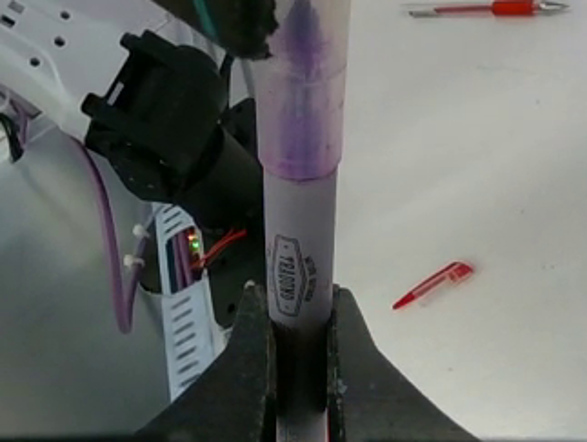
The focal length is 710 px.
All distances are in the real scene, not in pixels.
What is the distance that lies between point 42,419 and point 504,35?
0.441 metres

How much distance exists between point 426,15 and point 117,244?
0.314 m

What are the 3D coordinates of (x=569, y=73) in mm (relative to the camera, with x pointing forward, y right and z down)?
(440, 175, -93)

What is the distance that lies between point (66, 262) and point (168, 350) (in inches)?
6.99

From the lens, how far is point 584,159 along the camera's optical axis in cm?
40.5

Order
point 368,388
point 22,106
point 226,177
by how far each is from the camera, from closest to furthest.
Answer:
1. point 368,388
2. point 226,177
3. point 22,106

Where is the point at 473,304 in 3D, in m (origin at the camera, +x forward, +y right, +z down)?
(0.398, 0.102, 0.047)

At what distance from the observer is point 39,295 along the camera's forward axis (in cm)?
63.0

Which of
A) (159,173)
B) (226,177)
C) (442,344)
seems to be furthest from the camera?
(226,177)

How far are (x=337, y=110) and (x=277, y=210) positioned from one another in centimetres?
1.8

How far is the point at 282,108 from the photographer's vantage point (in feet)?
0.305

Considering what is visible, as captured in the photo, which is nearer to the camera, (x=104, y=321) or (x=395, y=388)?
(x=395, y=388)

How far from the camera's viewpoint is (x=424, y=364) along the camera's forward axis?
0.396 meters

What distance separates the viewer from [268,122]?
0.095 meters

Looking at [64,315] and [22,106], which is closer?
[64,315]

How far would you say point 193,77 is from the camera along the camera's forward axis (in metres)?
0.438

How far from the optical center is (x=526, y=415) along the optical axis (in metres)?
0.351

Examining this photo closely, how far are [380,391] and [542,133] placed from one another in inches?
14.62

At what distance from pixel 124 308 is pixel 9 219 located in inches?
9.50

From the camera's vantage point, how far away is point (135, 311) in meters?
0.553

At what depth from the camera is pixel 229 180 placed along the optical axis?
1.606ft

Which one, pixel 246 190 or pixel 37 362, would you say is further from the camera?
pixel 37 362

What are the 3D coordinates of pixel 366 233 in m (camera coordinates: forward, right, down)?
(0.466, 0.048, 0.008)
